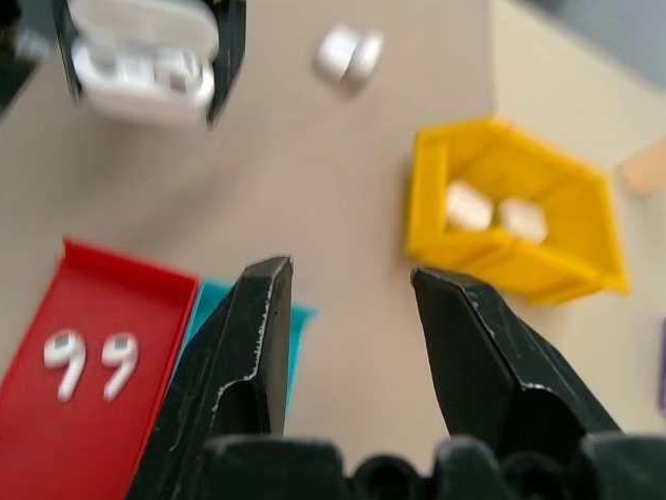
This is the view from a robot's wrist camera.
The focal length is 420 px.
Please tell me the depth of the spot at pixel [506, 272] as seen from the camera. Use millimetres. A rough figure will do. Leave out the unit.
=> 320
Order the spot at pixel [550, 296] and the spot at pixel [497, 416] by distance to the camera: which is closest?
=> spot at pixel [497, 416]
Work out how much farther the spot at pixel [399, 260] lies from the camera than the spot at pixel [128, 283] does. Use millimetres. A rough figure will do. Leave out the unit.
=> 104
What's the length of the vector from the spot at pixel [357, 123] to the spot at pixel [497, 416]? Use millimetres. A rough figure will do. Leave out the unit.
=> 352
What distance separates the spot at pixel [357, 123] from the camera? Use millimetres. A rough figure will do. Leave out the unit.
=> 386
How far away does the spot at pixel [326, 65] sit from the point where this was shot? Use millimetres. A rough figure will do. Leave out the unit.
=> 383
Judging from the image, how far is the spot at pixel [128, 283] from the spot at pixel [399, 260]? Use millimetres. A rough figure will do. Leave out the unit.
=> 200
